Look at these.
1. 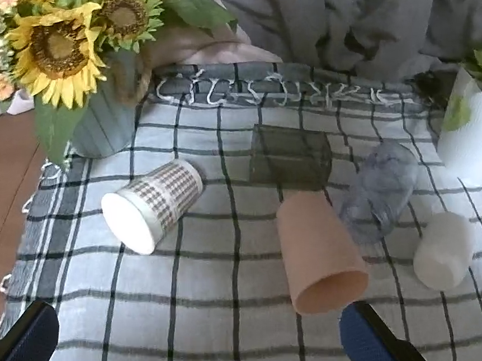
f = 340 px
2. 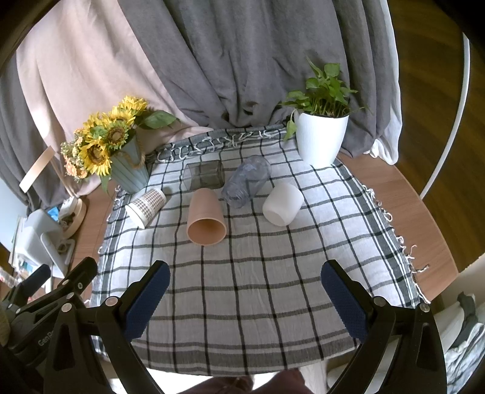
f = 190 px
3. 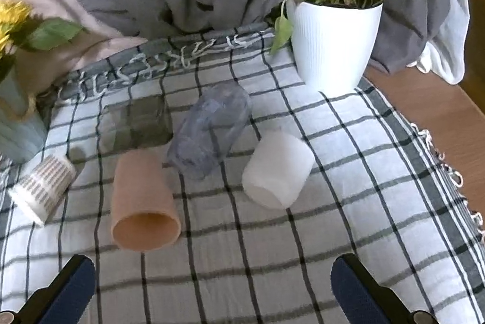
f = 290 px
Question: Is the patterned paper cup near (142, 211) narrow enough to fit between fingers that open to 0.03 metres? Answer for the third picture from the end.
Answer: No.

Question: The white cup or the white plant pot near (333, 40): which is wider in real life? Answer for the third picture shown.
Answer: The white plant pot.

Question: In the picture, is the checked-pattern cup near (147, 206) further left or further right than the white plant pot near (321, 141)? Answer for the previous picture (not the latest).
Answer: Left.

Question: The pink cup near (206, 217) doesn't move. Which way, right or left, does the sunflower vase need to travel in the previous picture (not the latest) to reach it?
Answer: Right.

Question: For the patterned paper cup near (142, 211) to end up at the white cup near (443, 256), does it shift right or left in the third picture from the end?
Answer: Right.

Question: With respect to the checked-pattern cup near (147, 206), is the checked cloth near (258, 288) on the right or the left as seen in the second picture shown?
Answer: Right.

